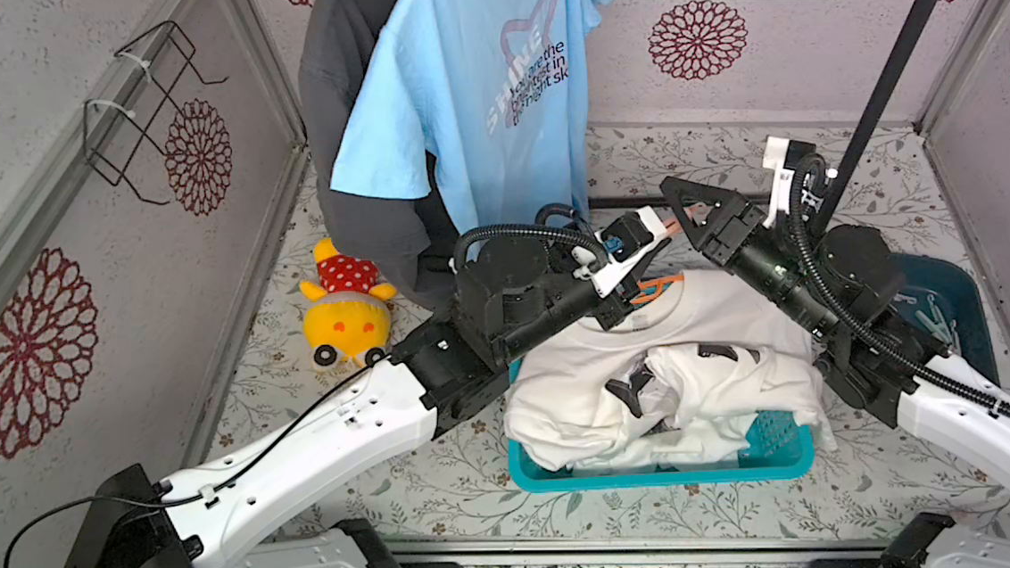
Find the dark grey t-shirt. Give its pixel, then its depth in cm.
(343, 18), 56.9 cm
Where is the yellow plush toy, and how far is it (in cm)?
(347, 316), 90.1 cm
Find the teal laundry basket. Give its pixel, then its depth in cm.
(774, 447), 84.5 cm
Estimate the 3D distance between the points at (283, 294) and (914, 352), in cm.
87.0
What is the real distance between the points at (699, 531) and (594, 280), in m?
0.411
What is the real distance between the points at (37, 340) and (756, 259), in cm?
73.3
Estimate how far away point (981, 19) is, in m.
1.075
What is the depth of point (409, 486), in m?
0.833
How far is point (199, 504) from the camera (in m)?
0.423
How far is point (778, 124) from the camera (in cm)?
124.9
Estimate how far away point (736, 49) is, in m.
1.162
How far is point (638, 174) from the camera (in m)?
1.170
